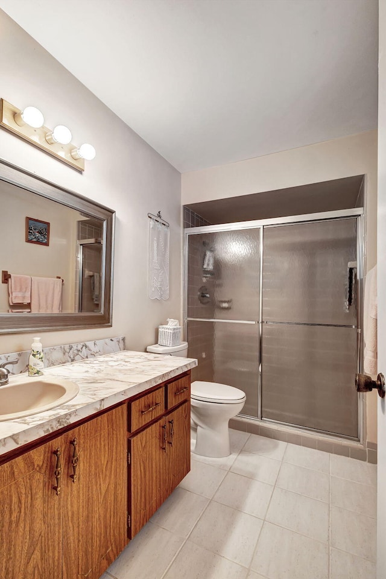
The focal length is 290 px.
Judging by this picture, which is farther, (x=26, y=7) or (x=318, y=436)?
(x=318, y=436)

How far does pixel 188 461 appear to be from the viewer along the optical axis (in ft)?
5.56

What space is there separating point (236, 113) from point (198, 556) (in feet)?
8.35

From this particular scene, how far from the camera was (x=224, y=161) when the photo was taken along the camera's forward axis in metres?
2.69

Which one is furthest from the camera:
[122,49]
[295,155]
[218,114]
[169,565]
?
[295,155]

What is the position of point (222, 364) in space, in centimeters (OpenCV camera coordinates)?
(28, 73, 277)

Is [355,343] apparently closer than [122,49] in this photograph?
No

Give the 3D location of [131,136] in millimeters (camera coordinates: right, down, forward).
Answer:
(-468, -1158, 2170)

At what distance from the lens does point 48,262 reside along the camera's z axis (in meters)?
1.52

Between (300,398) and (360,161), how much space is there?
1.96 m

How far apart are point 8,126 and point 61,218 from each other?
466mm

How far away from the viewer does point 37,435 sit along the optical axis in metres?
0.80

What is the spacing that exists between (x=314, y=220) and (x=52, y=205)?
77.9 inches

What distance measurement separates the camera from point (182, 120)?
2088 millimetres

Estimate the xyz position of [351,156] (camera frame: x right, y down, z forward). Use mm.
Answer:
(1240, -1038, 2236)

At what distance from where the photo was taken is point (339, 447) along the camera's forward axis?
7.22 feet

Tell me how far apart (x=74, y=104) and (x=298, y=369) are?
8.26ft

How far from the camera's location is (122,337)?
6.65 feet

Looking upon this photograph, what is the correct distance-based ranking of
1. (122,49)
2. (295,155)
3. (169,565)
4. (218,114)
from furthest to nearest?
(295,155), (218,114), (122,49), (169,565)

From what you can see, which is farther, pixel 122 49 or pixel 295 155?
pixel 295 155

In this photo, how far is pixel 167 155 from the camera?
8.43 feet

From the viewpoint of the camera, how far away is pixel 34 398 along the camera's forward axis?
47.3 inches

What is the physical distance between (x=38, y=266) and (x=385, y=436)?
1.54 m
